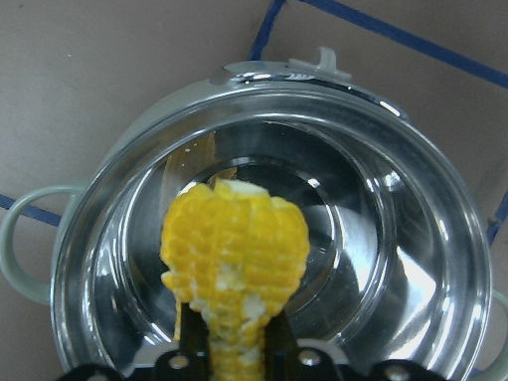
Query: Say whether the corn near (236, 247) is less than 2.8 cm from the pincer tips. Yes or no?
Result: no
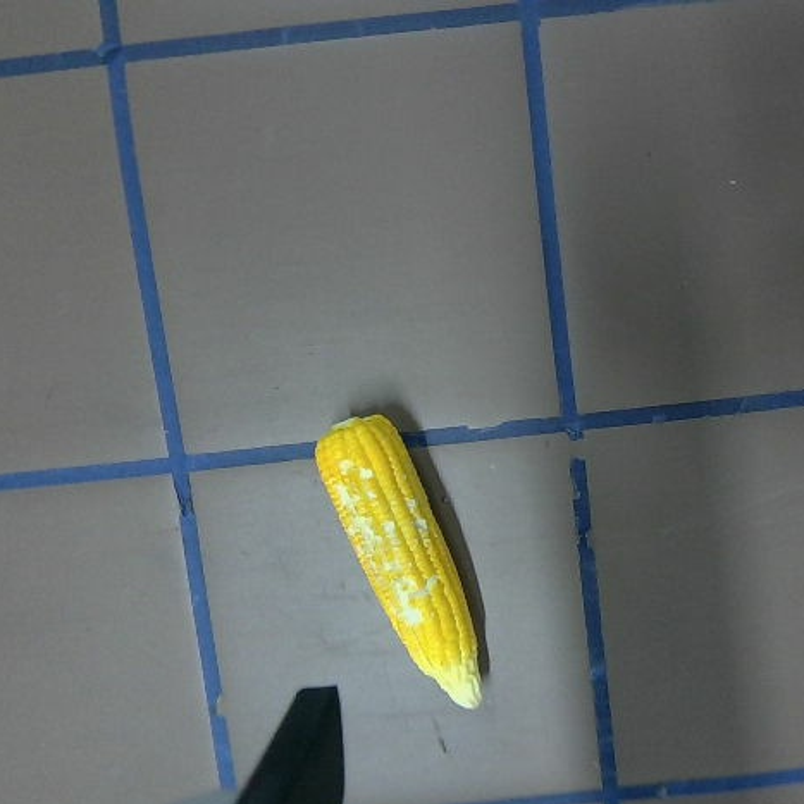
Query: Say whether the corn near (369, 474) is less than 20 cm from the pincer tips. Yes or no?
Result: no
